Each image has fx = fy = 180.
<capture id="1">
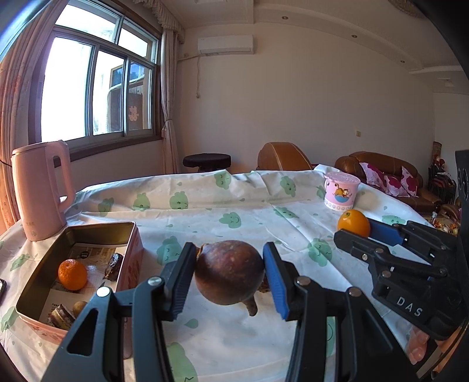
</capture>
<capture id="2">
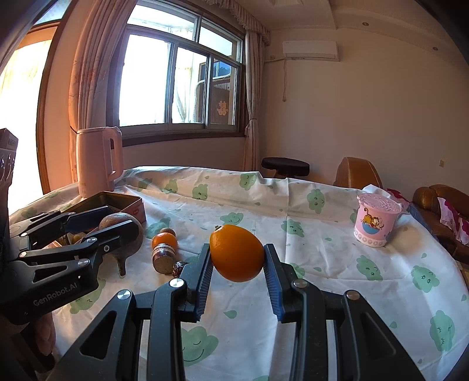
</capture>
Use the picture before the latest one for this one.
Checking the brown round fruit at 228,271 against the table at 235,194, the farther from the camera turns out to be the table.
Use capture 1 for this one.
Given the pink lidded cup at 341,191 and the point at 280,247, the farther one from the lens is the pink lidded cup at 341,191.
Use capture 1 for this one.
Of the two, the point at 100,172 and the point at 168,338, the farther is the point at 100,172.
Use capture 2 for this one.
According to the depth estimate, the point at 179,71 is 135.5 cm from the camera.
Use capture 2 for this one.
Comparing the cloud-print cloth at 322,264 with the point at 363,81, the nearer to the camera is the cloud-print cloth at 322,264.
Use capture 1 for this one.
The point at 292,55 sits 183.7 cm from the camera.
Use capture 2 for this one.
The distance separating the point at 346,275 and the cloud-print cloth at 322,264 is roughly 4.3 cm.
